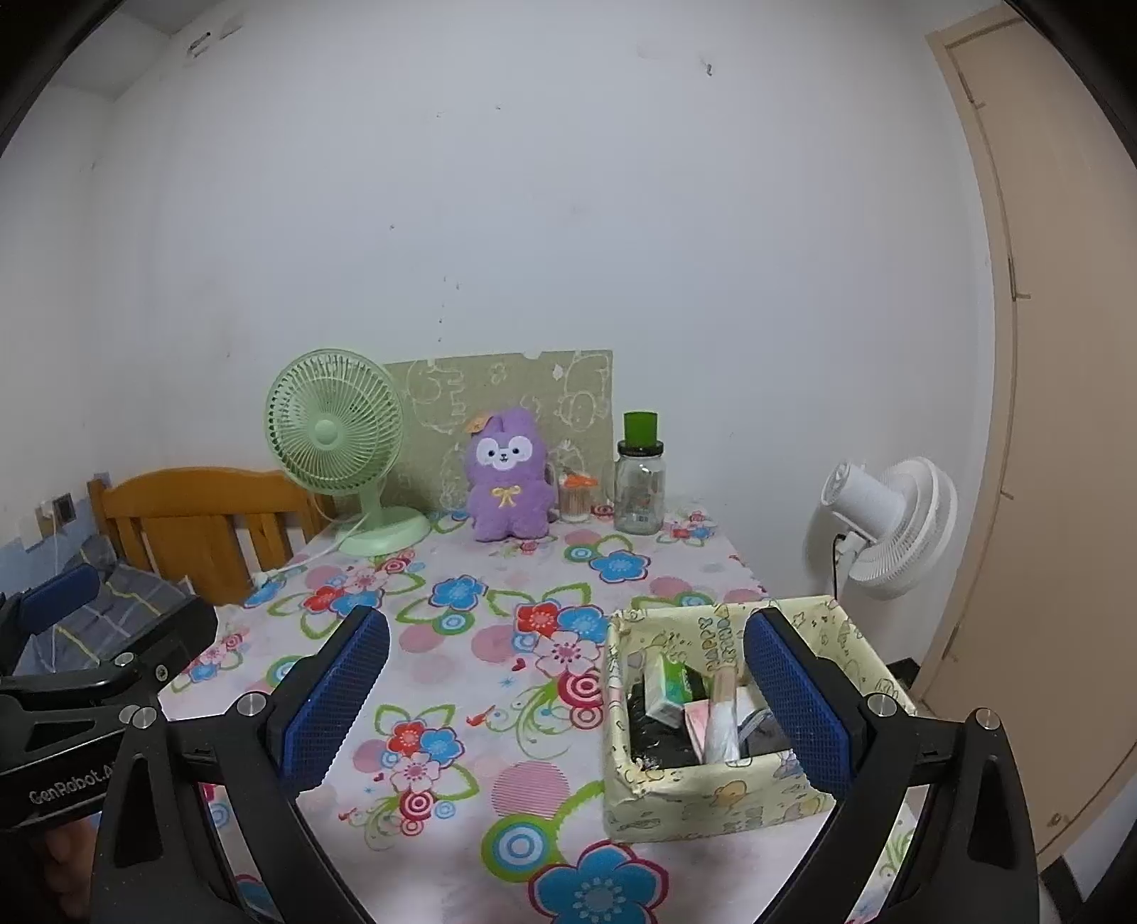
(1) The pale yellow fabric box and the white fan seen at (897,514): which one is nearer to the camera?
Solution: The pale yellow fabric box
(2) please estimate depth for the purple plush toy
Solution: Roughly 68.3 cm
(3) Is the purple plush toy small enough across to fit a 5.5 cm opening? Reply YES or NO.
Solution: NO
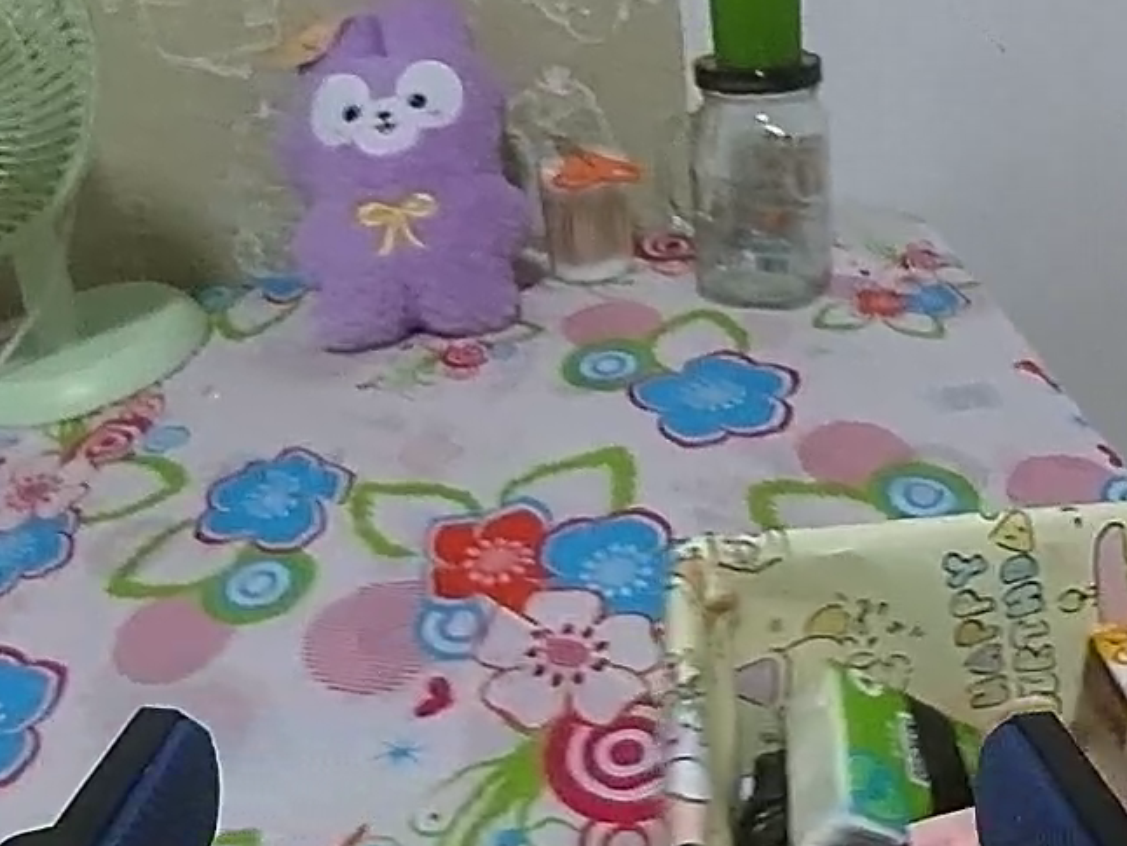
(4) The pale yellow fabric box and the purple plush toy: which one is nearer to the camera?
Solution: The pale yellow fabric box
